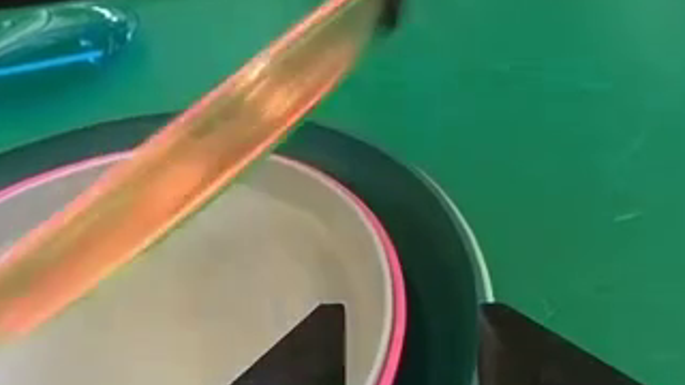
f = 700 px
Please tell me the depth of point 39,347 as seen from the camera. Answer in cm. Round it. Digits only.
25
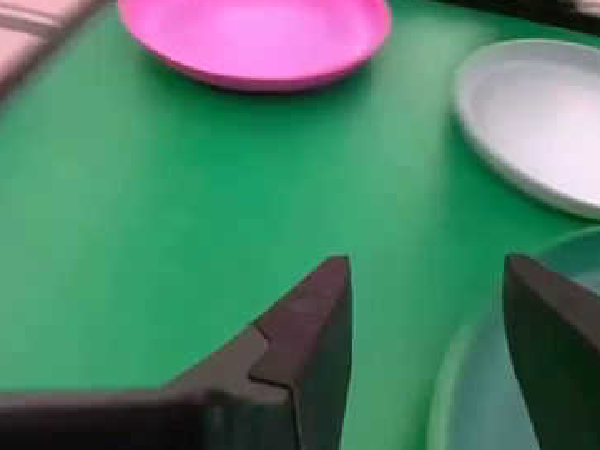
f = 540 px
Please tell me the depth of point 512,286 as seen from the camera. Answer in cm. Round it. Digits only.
9
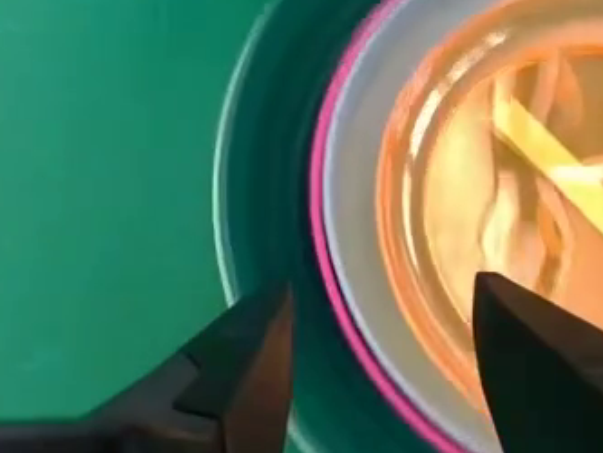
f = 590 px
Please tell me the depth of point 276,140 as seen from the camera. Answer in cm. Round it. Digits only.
19
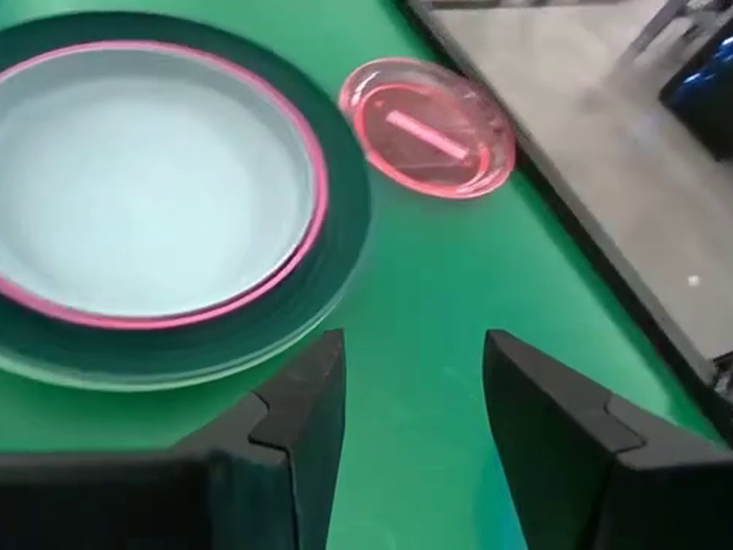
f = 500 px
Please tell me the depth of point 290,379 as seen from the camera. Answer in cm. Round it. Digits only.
8
